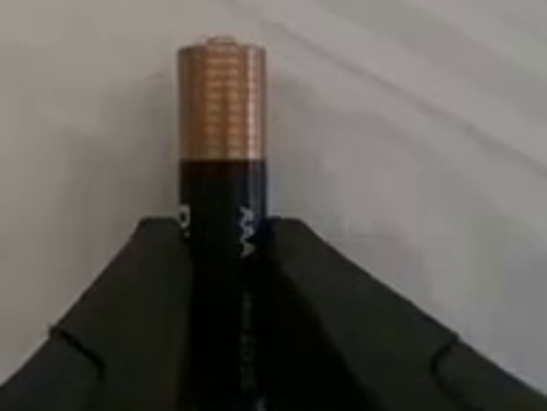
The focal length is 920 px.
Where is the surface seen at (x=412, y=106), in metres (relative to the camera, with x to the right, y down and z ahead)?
(0.017, -0.013, 0.122)

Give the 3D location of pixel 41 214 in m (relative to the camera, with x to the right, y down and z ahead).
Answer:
(-0.030, 0.001, 0.117)

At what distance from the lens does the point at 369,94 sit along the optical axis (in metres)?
0.121

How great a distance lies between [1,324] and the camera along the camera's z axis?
117 mm

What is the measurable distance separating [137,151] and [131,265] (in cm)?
3.1

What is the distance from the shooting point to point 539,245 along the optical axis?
12.4 cm

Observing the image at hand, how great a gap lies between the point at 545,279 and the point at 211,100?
5.1cm

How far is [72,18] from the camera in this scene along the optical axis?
11.6 cm

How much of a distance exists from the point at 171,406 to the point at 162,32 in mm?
64

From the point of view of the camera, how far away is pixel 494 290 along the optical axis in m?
0.124

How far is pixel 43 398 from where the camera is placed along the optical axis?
0.064 meters

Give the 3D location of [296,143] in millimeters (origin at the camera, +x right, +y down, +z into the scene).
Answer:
(2, -8, 120)

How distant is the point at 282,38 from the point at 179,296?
0.047 meters

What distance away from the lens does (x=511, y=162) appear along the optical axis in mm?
123

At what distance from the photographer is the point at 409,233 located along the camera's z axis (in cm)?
12.2

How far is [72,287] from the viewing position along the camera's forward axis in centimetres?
11.8
